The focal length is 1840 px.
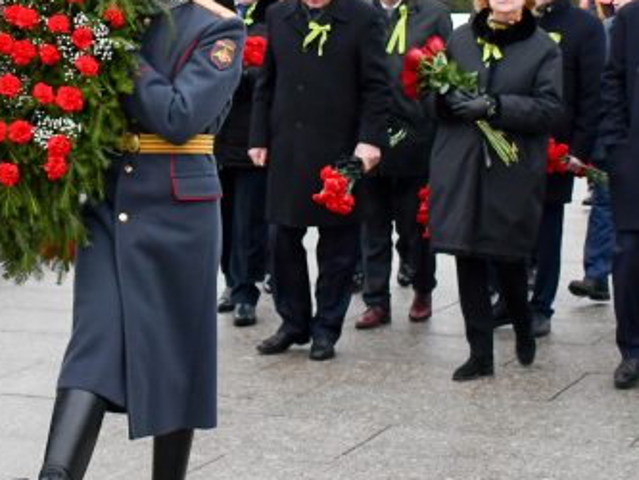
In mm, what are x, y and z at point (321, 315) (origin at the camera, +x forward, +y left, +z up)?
(8653, -9, -355)

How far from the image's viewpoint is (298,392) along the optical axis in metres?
7.84

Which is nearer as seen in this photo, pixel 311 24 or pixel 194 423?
pixel 194 423

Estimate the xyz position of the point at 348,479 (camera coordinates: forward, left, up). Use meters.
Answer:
(6.37, -0.10, -0.82)

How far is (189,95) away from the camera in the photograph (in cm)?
516

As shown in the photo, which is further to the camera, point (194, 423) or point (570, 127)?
point (570, 127)

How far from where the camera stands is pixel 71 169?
16.6ft

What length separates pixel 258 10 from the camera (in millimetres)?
9737

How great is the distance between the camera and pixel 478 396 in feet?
25.5

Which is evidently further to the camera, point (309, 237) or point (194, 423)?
point (309, 237)

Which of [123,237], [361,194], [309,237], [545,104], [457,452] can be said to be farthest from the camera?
[309,237]

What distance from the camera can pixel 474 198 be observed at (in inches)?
319

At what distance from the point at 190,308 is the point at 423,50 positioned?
3.30m

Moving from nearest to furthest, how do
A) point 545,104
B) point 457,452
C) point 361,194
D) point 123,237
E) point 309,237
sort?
point 123,237
point 457,452
point 545,104
point 361,194
point 309,237

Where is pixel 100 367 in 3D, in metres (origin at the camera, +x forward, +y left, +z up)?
(5.18, 0.61, -0.36)

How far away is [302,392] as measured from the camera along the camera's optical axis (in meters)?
7.84

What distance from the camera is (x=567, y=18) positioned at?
9184mm

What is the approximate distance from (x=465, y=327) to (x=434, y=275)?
54.6 inches

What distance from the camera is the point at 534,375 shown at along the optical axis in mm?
8237

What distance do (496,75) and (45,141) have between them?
3.57 metres

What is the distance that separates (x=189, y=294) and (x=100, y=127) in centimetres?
59

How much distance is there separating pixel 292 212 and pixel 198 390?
323 cm

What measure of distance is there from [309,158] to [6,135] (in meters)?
3.85
